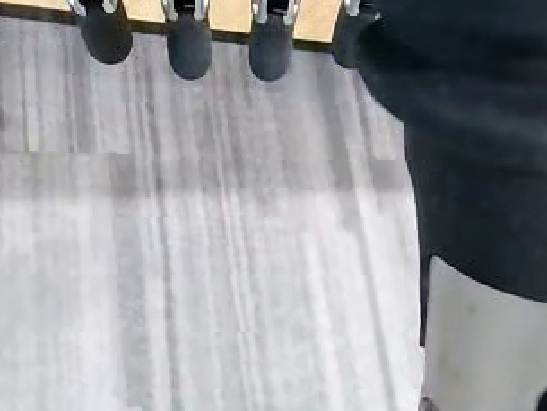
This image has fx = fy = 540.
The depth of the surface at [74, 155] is 0.590 meters.
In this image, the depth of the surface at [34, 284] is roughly 0.543 meters.
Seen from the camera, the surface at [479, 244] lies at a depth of 0.074 meters.
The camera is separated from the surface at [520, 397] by 0.085 meters.
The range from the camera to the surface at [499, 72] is 0.061 meters.
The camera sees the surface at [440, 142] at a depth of 0.069 meters.
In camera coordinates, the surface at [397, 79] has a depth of 0.071 meters.
